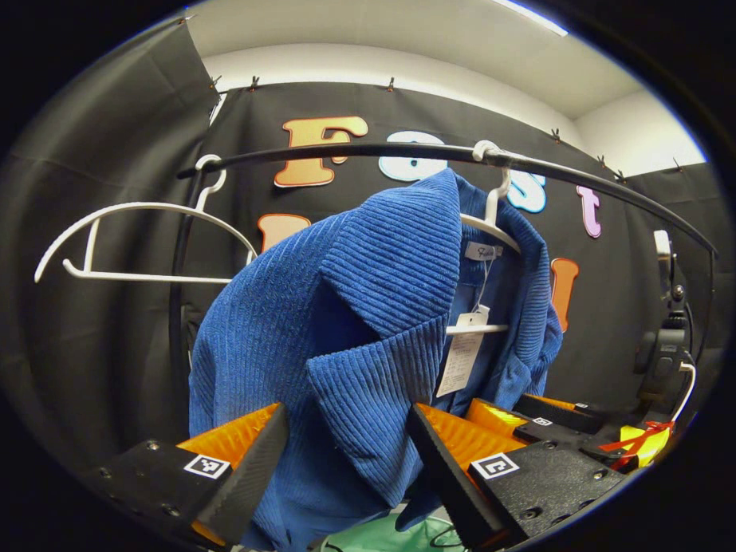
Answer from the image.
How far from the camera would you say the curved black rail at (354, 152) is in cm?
22.0 cm.

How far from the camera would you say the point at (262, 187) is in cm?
66.2 cm.

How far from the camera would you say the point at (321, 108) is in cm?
69.0 cm.

